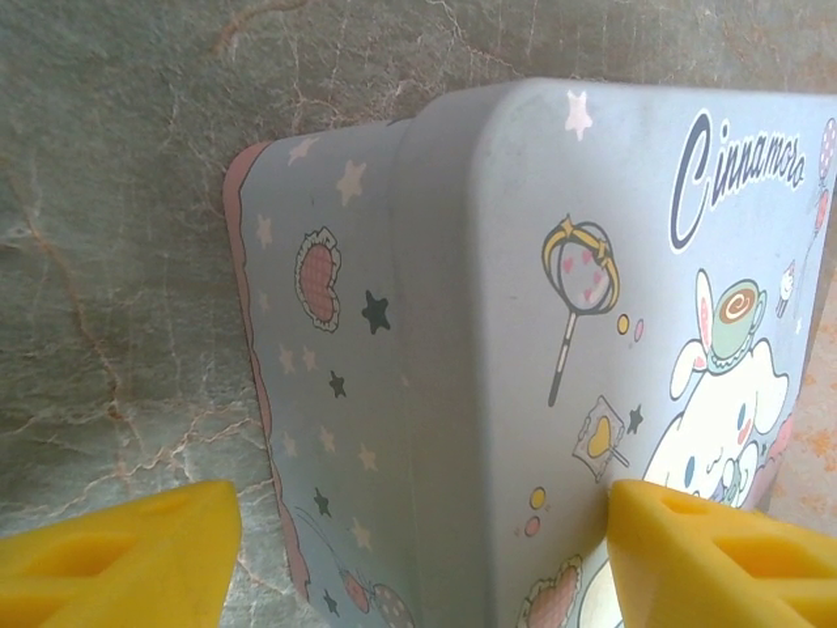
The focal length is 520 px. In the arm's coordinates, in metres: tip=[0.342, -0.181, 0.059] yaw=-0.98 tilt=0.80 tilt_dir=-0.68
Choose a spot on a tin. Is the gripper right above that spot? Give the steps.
Tin: pixel (432, 262)
Spot straight below the gripper: (418, 505)
Offset right in the image ≈ -0.013 m, after correcting for the viewing angle (in raw pixels, the point is right of the landing spot)
Offset up in the image ≈ 0.047 m
Image right, in the arm's axes = (cos(yaw), sin(yaw)) = (cos(-0.98), sin(-0.98)) = (0.557, -0.830)
Image up, in the arm's axes = (-sin(yaw), cos(yaw)) = (0.830, 0.557)
Move = offset right × image right + offset up × image up = -0.013 × (0.557, -0.830) + 0.047 × (0.830, 0.557) = (0.032, 0.037) m
New position = tip + move = (0.342, -0.181) + (0.032, 0.037) = (0.374, -0.144) m
Length of the move = √(0.032² + 0.037²) = 0.049 m
Lined up (within 0.02 m)? 0.049 ≥ 0.02, so no
